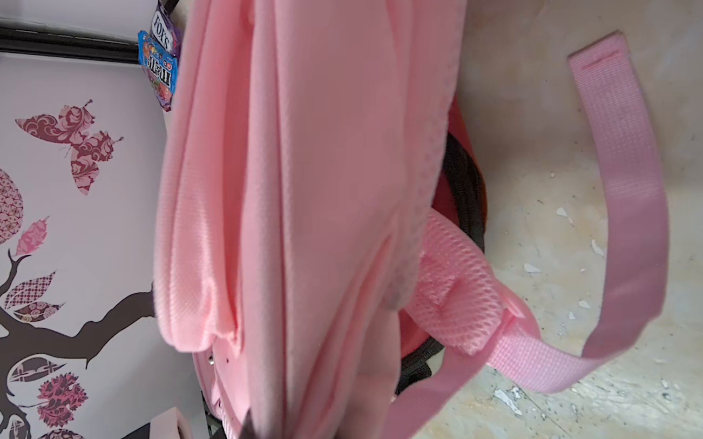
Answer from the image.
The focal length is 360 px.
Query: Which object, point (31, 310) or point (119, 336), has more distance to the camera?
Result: Point (119, 336)
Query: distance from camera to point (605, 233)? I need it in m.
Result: About 0.263 m
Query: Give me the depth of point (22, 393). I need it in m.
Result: About 0.536 m
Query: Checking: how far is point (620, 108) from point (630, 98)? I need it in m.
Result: About 0.007 m
